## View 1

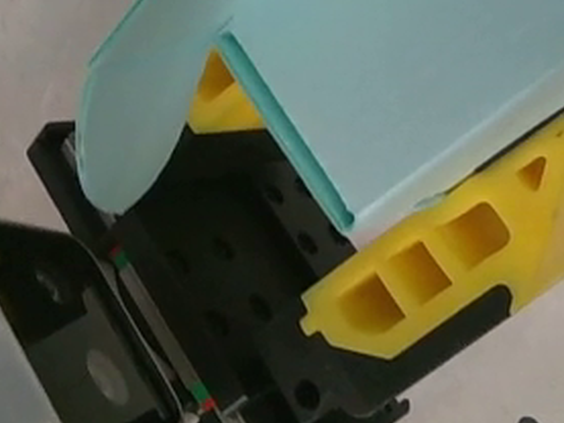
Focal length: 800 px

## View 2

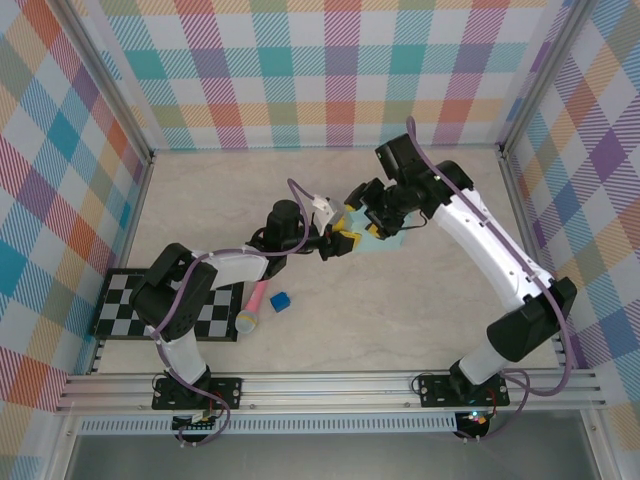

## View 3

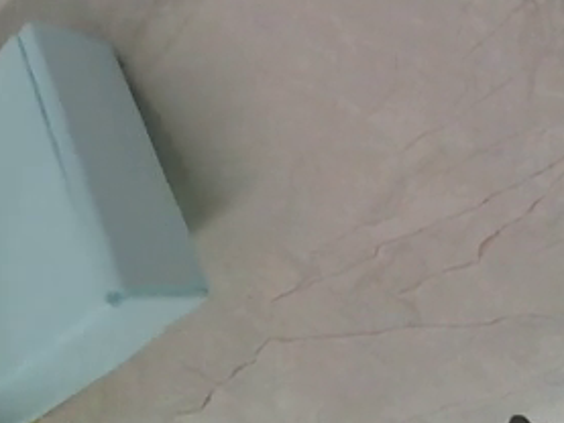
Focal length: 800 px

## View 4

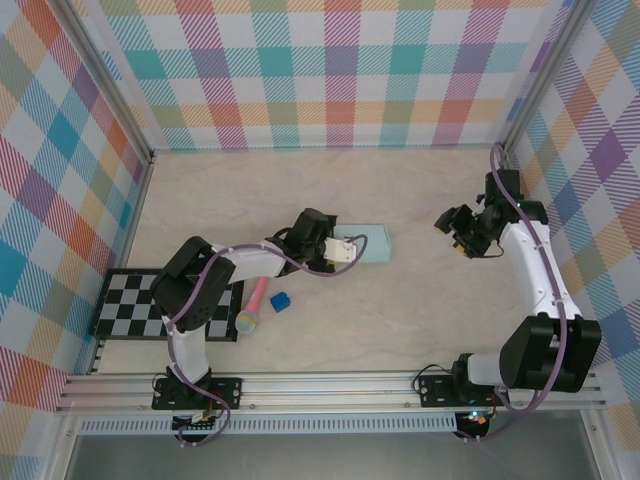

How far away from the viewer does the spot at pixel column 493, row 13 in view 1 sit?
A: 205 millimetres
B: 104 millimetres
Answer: B
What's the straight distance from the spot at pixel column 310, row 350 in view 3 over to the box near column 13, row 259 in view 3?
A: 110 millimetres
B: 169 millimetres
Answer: A
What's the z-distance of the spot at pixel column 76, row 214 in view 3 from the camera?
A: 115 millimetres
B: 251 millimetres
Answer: B
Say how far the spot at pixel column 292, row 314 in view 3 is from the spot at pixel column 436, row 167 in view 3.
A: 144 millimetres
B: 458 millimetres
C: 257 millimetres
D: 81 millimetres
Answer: D
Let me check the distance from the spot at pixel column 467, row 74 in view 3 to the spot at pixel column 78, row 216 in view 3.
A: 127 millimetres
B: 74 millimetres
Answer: A
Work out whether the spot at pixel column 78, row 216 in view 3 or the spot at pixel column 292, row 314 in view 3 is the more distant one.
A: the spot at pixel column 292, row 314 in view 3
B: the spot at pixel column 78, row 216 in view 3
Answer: A
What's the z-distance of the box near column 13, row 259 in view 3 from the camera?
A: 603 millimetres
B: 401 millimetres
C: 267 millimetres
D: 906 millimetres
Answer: C
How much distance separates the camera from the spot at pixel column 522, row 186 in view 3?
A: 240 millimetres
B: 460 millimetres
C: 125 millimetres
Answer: A
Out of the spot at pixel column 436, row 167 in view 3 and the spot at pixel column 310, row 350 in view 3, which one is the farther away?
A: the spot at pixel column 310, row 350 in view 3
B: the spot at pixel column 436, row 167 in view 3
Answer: A
